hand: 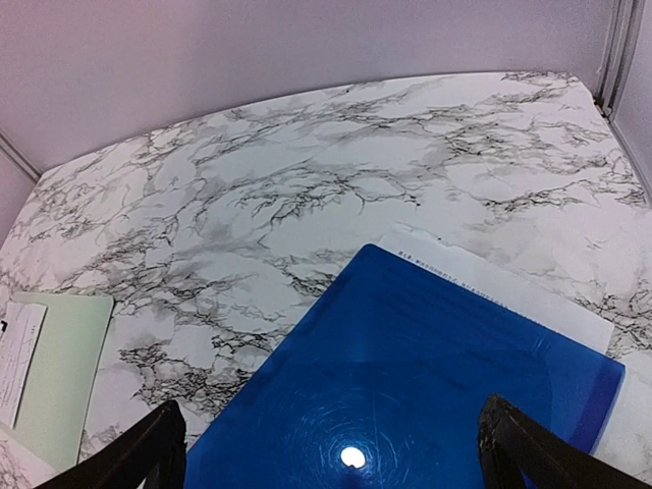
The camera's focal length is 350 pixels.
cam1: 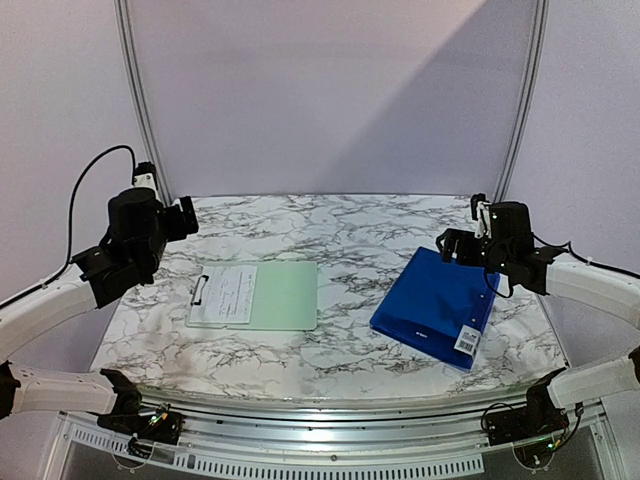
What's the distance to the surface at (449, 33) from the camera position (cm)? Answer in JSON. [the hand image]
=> {"value_cm": 36.7}
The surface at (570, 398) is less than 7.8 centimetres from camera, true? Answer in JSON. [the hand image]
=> {"value": false}
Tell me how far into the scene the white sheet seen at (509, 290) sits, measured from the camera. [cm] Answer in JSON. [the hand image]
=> {"value_cm": 24.3}
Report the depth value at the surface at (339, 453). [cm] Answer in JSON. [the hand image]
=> {"value_cm": 20.7}
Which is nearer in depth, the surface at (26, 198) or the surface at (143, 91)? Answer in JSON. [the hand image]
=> {"value": "surface at (143, 91)"}
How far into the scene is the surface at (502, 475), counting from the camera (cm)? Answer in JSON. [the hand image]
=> {"value_cm": 7.5}
